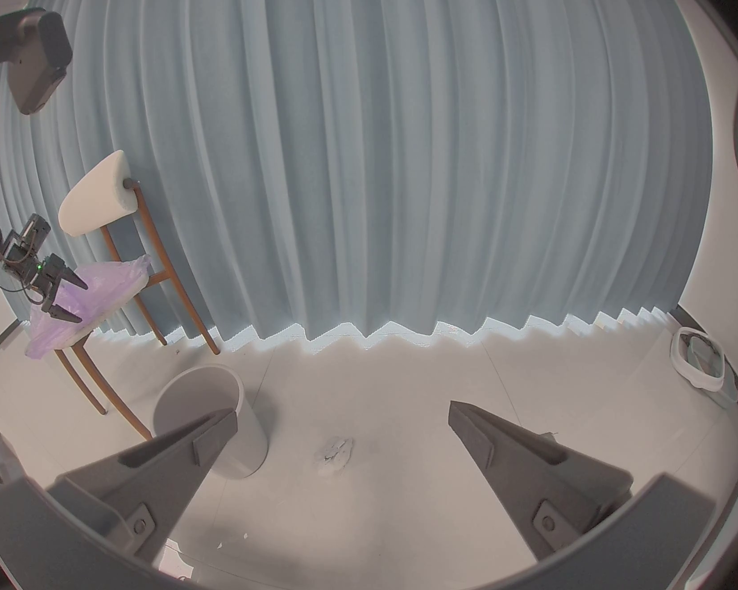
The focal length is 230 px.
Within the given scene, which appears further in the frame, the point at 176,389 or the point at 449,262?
the point at 449,262

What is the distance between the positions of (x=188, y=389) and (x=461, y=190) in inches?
34.84

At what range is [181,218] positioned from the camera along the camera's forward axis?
1.886ft

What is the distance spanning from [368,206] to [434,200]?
181 millimetres

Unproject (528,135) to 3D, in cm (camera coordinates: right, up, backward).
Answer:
(45.9, 44.3, -50.7)

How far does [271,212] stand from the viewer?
67.0 centimetres

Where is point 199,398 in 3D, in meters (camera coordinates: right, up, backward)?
(-0.422, -0.264, -0.460)

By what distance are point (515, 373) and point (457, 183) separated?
2.093ft

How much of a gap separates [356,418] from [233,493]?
1.251 feet

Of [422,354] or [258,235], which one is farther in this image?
[422,354]

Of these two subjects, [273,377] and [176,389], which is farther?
[273,377]

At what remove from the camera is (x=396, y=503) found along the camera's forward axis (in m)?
0.41

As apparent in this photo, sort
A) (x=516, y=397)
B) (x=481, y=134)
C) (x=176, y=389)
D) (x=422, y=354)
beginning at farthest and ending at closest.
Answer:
(x=422, y=354)
(x=516, y=397)
(x=481, y=134)
(x=176, y=389)

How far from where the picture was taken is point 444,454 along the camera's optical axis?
0.50 m

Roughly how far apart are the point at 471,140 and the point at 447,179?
0.13 m

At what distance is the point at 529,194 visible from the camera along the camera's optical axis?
0.60 m

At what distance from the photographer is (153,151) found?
1.407 feet

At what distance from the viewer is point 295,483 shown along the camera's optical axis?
436mm

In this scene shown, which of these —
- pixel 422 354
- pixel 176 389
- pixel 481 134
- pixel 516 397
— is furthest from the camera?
pixel 422 354

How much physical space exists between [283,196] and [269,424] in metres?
0.63

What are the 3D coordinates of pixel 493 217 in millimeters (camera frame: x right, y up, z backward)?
(375, 230, -637)

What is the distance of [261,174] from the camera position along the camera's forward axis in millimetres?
597

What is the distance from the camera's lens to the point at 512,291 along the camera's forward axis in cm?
80.1
